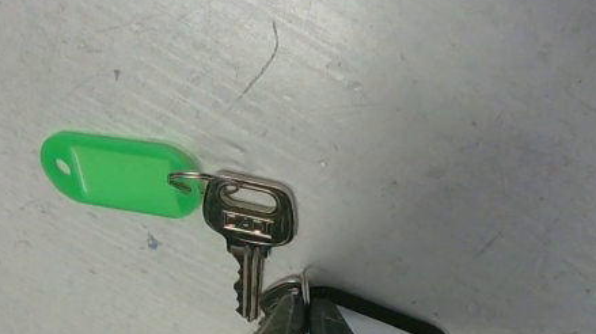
If a bug swapped left and right in a detector, which object would it wrongly call the right one, the tiny silver key seen at (253, 227) or the bright green tag seen at (105, 171)?
The bright green tag

Suppose the tiny silver key seen at (253, 227) stays put and the bright green tag seen at (105, 171) is blown away from it. Would the bright green tag seen at (105, 171) drift to the right in the photo?
No

